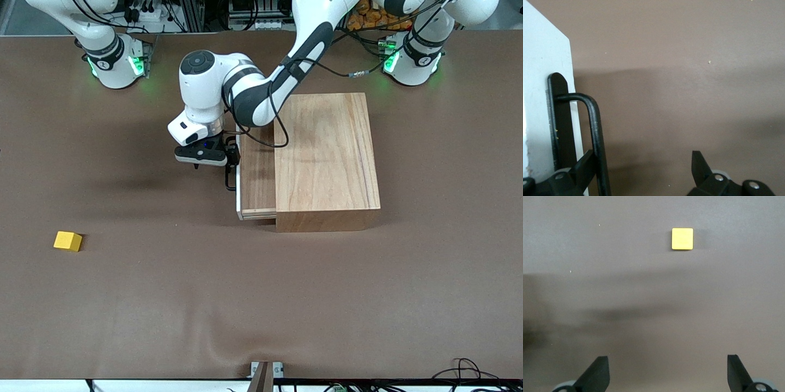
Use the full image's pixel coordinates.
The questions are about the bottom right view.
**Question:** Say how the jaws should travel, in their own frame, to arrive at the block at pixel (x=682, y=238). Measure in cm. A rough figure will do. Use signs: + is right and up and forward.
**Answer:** (2, 13, 34)

